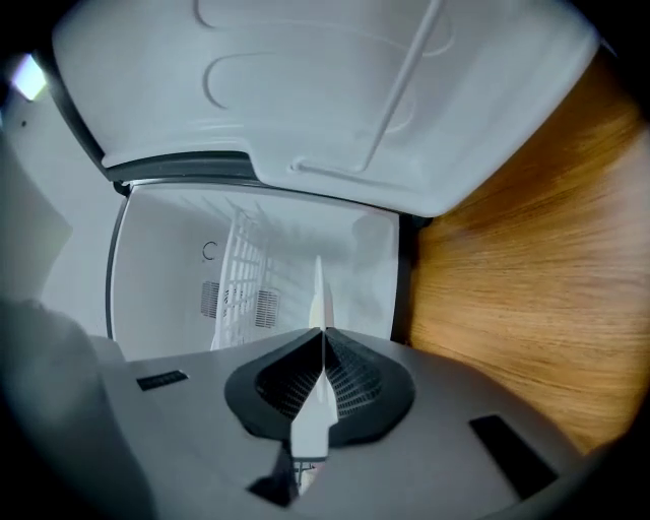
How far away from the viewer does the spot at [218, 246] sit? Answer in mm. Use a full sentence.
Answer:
In camera coordinates, the spot at [218, 246] has a depth of 343 millimeters.
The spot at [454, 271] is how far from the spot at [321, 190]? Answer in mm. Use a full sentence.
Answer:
The distance of the spot at [321, 190] from the spot at [454, 271] is about 168 millimeters.
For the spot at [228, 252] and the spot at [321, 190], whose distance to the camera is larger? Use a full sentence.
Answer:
Of the two, the spot at [228, 252] and the spot at [321, 190], the farther is the spot at [228, 252].
